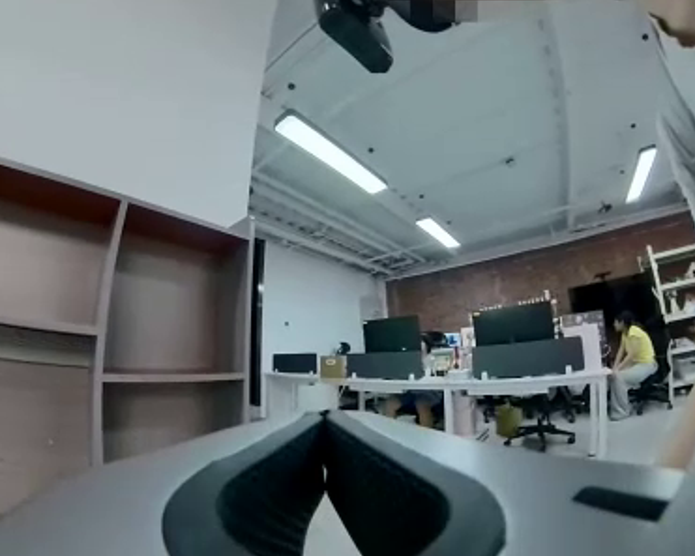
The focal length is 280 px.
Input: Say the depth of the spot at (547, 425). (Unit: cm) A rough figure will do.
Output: 226 centimetres
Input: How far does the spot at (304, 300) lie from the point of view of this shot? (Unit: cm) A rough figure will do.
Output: 430 centimetres
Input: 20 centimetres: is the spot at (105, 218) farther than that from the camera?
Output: yes
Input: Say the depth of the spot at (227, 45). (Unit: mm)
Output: 795 millimetres
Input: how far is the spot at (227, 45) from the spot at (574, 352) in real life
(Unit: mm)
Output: 2558 millimetres
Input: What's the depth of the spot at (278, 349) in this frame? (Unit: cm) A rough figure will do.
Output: 378 centimetres
